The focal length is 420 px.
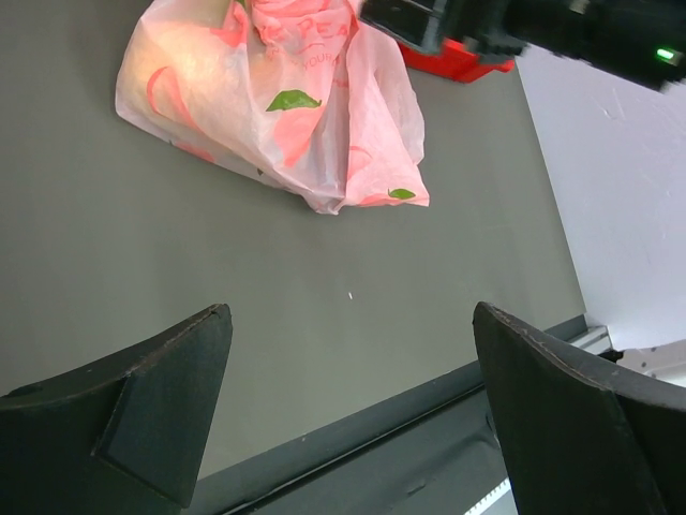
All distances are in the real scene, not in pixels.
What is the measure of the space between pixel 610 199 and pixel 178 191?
0.77 metres

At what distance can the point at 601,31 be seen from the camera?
0.24 metres

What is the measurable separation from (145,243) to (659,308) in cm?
84.0

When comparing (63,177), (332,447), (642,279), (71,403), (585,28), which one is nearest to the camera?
(71,403)

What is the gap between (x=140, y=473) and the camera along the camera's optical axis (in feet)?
0.29

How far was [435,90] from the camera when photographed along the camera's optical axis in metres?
0.64

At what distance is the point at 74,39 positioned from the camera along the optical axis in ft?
1.11

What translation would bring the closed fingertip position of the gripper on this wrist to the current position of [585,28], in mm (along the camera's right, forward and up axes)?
(140, 96, 155)

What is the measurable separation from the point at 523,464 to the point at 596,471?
3.3 centimetres

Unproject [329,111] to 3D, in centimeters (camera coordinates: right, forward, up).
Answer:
(-1.6, 35.8, 12.6)

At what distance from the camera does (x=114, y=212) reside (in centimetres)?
33.0

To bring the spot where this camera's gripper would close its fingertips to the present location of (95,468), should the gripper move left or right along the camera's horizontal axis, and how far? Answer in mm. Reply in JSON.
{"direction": "left", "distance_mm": 45}

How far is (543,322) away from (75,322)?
66.5cm

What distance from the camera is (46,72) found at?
1.050 ft

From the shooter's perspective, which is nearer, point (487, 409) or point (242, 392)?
point (242, 392)

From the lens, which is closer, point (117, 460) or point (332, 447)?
point (117, 460)

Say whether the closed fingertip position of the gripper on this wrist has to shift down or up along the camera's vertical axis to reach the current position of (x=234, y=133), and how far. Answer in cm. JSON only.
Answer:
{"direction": "up", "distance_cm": 11.3}

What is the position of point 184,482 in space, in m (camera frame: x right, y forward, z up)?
(-0.044, 0.111, -0.060)

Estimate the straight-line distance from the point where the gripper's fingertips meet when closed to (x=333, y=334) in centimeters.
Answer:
29.3

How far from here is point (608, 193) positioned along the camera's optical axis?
789mm

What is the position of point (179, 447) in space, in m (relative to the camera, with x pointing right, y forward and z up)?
(-0.043, 0.107, -0.049)

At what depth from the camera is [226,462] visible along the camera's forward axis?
0.35 meters

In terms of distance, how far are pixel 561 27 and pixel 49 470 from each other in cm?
31.1

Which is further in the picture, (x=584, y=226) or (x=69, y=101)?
(x=584, y=226)

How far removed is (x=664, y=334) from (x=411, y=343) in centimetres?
55.5

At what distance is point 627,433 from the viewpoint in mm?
65

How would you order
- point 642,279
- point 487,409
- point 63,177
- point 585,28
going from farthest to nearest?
point 642,279, point 487,409, point 63,177, point 585,28
